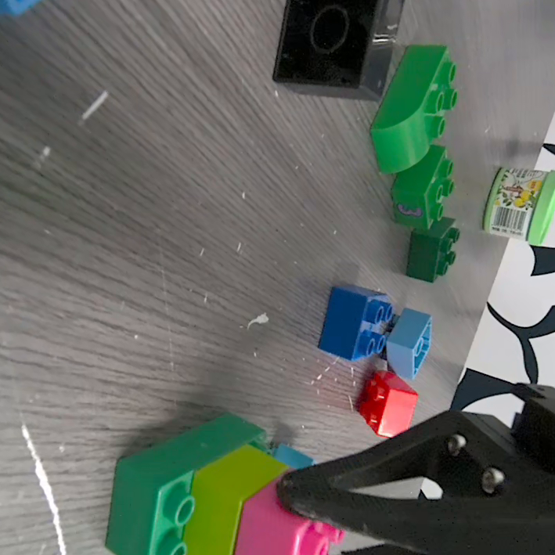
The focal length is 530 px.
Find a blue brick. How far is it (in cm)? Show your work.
Position in the image: (353, 322)
Endpoints: (347, 360), (365, 289)
Size in the image = √((365 - 347)² + (360 - 289)²) = 73 px
Actual size ≈ 3.4 cm
Depth = focal length · actual size / size in the image = 530 · 3.4 / 73 = 24.7 cm
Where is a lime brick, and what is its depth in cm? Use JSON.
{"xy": [224, 521], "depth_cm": 16.3}
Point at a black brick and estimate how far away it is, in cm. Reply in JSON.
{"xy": [333, 32], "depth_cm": 16.1}
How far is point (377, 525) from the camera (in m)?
0.15
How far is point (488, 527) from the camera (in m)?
0.14
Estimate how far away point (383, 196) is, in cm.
28.5
